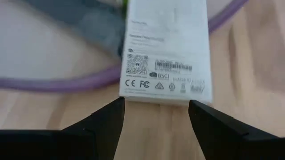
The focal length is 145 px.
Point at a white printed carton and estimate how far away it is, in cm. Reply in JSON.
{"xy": [167, 53], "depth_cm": 11.8}
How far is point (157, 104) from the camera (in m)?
0.135
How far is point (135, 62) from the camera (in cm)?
11.3
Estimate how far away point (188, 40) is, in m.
0.124
